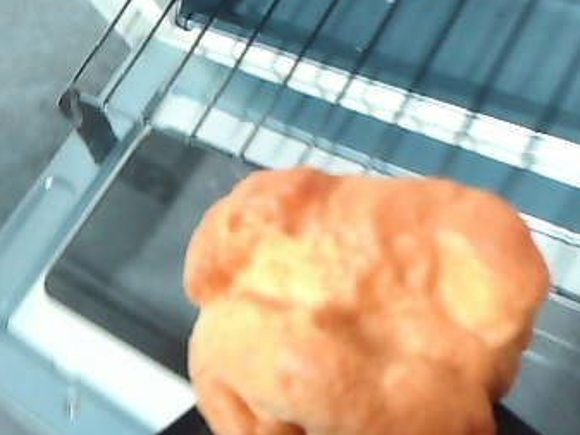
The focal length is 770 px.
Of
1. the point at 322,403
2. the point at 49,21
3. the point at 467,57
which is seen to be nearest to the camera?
the point at 322,403

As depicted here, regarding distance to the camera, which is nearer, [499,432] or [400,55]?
[499,432]

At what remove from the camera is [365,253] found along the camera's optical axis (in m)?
0.099

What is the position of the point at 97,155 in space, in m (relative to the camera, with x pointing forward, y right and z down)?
(0.344, -0.083, -0.027)

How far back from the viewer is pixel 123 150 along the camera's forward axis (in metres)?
0.352

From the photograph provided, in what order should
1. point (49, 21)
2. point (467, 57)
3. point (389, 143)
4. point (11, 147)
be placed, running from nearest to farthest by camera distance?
point (389, 143)
point (467, 57)
point (11, 147)
point (49, 21)

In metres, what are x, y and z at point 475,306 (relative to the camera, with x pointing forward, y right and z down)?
(0.095, 0.023, 0.011)

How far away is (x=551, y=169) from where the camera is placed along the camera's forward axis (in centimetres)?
26.6

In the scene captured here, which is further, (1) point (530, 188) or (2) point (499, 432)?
(1) point (530, 188)

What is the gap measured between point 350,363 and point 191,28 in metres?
0.283

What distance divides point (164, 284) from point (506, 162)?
0.166 m

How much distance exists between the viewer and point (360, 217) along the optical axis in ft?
0.335

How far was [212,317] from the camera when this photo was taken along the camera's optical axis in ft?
0.335

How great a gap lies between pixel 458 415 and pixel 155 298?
0.277 m

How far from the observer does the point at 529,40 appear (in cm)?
33.0

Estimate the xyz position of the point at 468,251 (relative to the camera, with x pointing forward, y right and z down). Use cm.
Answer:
(9.7, 2.3, 0.4)

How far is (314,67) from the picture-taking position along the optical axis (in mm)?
318

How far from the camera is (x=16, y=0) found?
0.497m

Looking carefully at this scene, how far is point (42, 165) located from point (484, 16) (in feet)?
0.792

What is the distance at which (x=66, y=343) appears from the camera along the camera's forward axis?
34.5 cm

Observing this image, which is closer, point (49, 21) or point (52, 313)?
point (52, 313)

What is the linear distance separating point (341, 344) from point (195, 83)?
276 mm

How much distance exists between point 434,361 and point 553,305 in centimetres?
21.0
